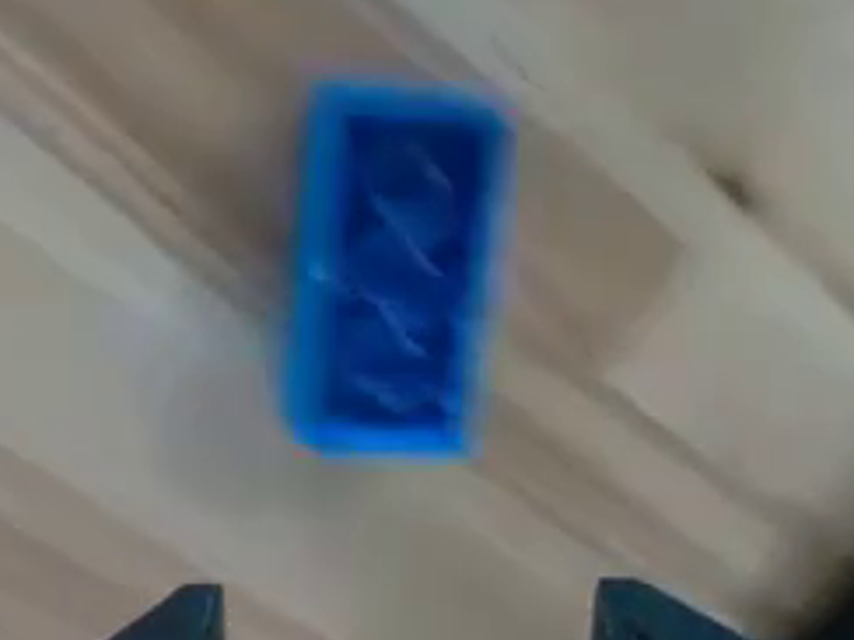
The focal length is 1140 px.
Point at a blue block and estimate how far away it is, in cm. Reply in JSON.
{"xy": [397, 274], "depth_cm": 20.8}
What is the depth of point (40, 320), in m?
0.220
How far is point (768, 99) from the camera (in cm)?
23.2
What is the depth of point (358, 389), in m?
0.215
